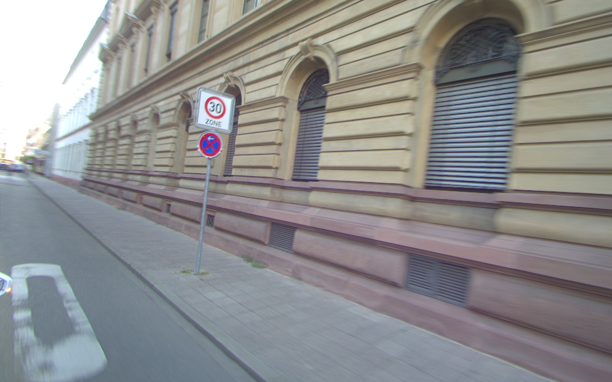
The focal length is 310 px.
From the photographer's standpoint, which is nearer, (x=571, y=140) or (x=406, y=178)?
(x=571, y=140)

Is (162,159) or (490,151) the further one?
(162,159)

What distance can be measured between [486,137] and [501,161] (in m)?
0.40

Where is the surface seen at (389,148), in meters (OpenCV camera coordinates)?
(1.31, -0.79, 5.04)

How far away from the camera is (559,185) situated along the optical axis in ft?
11.3

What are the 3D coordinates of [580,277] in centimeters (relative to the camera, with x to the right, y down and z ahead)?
(265, 73, 306)

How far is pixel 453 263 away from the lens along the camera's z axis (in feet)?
13.3

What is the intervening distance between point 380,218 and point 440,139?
4.95 ft

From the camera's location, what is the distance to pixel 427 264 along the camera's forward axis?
14.0ft

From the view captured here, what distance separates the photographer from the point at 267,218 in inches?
273

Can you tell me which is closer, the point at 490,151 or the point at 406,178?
the point at 490,151

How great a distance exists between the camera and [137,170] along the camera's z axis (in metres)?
14.6

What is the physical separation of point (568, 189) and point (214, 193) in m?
8.46

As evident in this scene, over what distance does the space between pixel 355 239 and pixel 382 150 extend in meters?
1.46

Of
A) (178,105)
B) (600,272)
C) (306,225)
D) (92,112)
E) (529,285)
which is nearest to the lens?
(600,272)

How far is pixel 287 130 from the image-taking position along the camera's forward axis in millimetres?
7347

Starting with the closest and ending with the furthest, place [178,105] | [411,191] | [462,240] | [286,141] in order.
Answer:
[462,240]
[411,191]
[286,141]
[178,105]

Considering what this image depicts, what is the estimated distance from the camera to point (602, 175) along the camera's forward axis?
10.5 feet

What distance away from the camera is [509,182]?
4.07 metres

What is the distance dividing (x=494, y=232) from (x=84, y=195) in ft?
77.4

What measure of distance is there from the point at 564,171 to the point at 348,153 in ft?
9.86

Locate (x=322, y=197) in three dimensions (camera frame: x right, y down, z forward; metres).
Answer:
(0.28, -0.04, 5.87)

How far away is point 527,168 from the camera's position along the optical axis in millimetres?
3656
